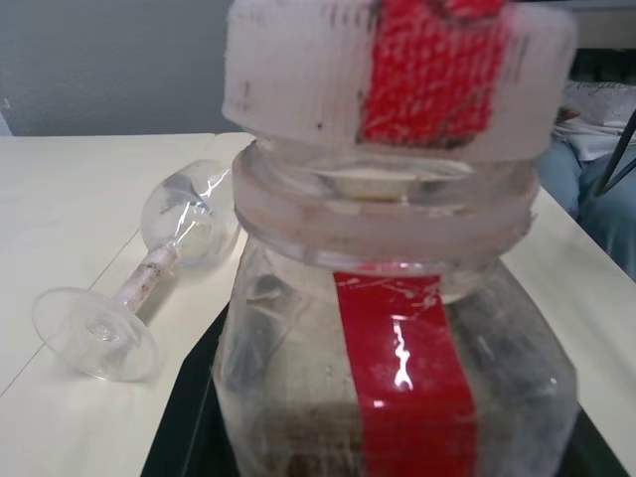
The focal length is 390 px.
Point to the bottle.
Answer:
(397, 329)

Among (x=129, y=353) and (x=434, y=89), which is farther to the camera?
(x=129, y=353)

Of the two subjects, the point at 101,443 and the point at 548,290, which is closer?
the point at 101,443

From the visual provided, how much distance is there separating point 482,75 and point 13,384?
285 millimetres

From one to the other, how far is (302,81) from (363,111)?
0.048 feet

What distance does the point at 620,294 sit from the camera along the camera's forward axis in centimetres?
27.4

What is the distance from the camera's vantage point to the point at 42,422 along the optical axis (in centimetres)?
20.8

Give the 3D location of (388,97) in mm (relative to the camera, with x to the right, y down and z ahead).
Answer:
(15, -30, 84)

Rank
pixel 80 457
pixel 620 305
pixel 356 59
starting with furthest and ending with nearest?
pixel 620 305 → pixel 80 457 → pixel 356 59

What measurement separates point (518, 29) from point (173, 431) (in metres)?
0.12

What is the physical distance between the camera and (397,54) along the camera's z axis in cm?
8.0

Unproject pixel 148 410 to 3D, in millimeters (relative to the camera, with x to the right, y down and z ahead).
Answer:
(-92, 92, 211)

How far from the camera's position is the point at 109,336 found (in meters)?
0.23

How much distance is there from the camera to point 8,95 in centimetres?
69.4

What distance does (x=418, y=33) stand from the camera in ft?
0.26

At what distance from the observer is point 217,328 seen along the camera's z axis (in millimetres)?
81

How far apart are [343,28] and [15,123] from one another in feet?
2.88

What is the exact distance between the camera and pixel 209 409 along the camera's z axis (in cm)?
6.2
